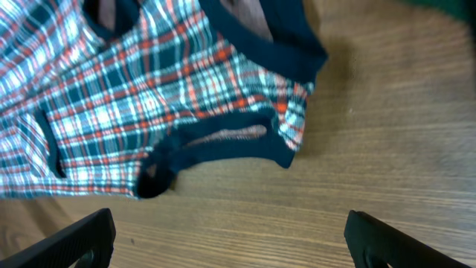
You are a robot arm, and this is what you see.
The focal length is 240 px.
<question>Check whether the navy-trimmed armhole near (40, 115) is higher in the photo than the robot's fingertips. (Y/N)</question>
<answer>Y.</answer>
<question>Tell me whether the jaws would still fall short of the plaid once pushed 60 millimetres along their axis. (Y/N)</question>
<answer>Y.</answer>
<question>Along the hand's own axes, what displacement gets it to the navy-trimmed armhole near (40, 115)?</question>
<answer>297 millimetres left; 54 millimetres down; 266 millimetres forward.</answer>
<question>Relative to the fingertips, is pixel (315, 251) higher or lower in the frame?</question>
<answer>Lower.</answer>
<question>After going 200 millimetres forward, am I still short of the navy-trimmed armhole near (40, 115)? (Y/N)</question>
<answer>Y.</answer>
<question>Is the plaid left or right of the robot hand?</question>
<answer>Left.</answer>
